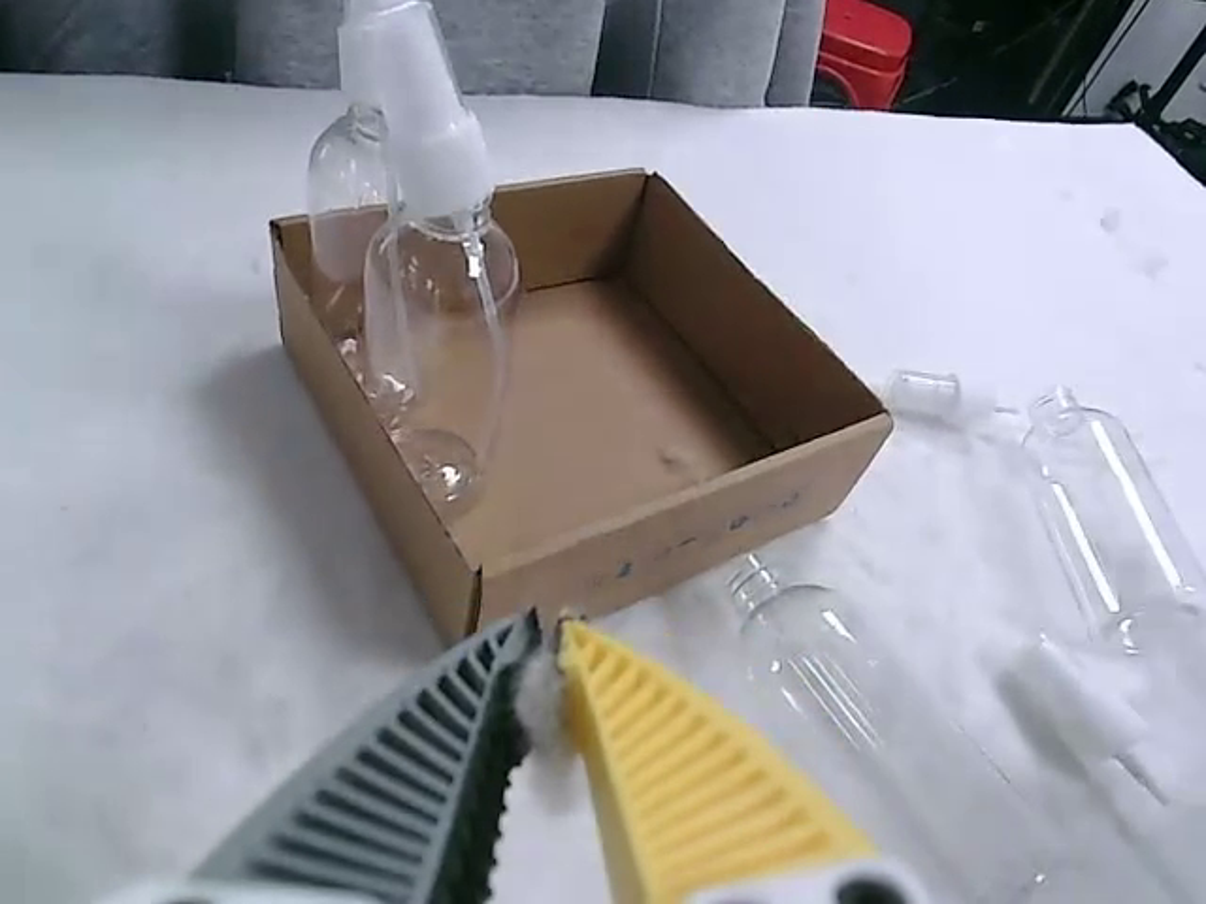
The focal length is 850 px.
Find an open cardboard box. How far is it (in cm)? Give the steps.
Location: (811, 403)
Edges: (497, 190), (680, 581)
Apparent size = √((680 - 497)² + (581 - 190)²) = 432 px
Actual size ≈ 16.9 cm
Depth = focal length · actual size / apparent size = 850 · 16.9 / 432 = 33.3 cm
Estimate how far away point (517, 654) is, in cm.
11.8
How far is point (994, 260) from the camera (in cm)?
49.1
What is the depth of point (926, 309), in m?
0.44
